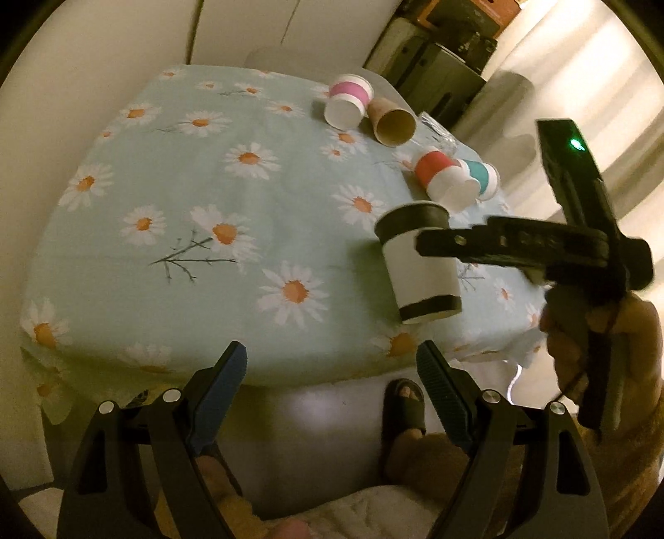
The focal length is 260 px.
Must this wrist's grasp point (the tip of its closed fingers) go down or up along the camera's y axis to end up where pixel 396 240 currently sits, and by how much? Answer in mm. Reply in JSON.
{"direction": "up", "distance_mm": 65}

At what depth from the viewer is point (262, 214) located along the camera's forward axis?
0.710 ft

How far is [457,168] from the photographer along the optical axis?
0.940 ft

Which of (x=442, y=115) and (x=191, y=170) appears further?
(x=442, y=115)

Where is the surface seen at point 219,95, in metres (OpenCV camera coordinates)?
(-0.169, -0.269, 0.280)

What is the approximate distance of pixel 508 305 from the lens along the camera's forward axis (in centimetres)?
30.9

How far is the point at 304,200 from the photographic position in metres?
0.243

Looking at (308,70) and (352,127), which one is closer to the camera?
(352,127)

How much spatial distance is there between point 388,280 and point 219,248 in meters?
0.152

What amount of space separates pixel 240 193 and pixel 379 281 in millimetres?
153

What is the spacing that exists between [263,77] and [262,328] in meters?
0.447

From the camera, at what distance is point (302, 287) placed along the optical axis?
0.654 ft

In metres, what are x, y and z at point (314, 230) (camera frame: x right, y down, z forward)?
(-0.018, -0.043, 0.230)

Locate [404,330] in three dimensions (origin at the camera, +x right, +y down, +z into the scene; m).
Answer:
(0.062, 0.047, 0.218)

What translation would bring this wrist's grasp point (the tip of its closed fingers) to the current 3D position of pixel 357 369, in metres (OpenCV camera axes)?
(0.020, 0.041, 0.074)

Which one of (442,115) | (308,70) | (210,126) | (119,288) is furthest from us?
(442,115)

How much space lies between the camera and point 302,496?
425 mm

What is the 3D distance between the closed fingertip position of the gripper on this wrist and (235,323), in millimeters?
77

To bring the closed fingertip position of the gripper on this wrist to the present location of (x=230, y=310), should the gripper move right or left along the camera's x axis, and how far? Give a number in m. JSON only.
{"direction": "left", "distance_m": 0.073}

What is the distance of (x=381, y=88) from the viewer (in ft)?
2.155

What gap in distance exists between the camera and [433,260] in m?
0.186

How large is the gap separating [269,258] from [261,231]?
0.027m

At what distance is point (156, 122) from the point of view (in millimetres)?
215

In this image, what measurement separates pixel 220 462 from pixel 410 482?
383 millimetres

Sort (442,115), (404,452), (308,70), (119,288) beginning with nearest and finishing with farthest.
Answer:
(119,288)
(404,452)
(308,70)
(442,115)

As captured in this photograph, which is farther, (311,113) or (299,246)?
(311,113)

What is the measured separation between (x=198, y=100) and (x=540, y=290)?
674 mm
